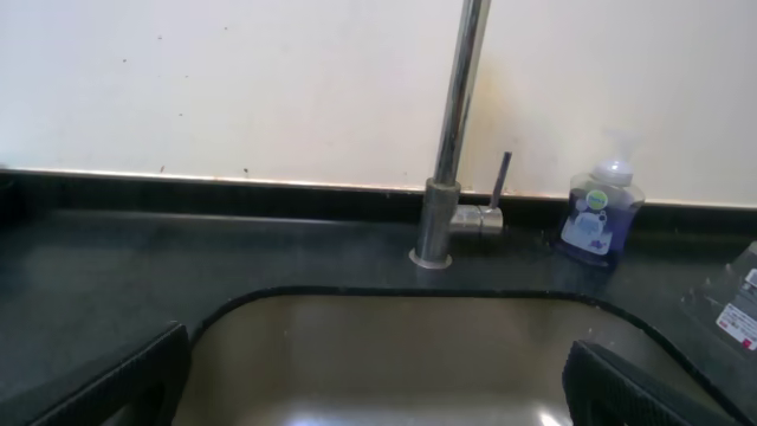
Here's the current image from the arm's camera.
To get to the blue soap bottle in this view, which way must the metal faucet slide, left or right?
right
Camera directions only: what left/right, up/down and forward/back move takes the metal faucet at [447, 218] to the sink basin at [309, 360]? Answer in millimetres. Count left and down and forward as positive.
[+136, +130, -49]
relative to the sink basin at [309, 360], is the blue soap bottle down or up in the photo
up
